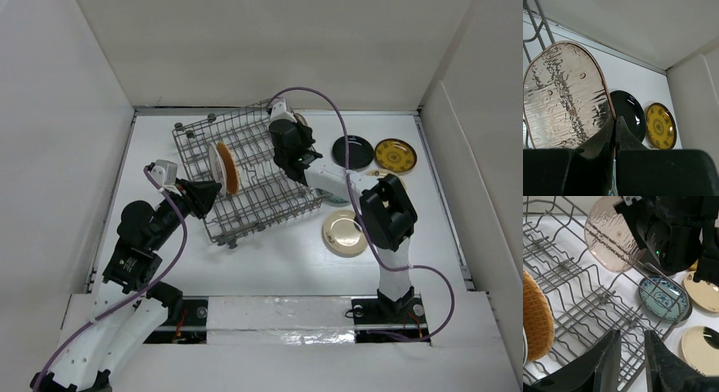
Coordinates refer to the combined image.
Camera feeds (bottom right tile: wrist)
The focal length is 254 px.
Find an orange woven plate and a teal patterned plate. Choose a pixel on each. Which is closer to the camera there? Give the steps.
Orange woven plate: pixel (530, 310), depth ≈ 32.1 cm
Teal patterned plate: pixel (662, 298), depth ≈ 64.1 cm
Compare the depths: 32.1 < 64.1
Closer to the camera: orange woven plate
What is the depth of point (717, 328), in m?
0.66
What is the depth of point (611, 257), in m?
0.52
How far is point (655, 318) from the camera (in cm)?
59.0
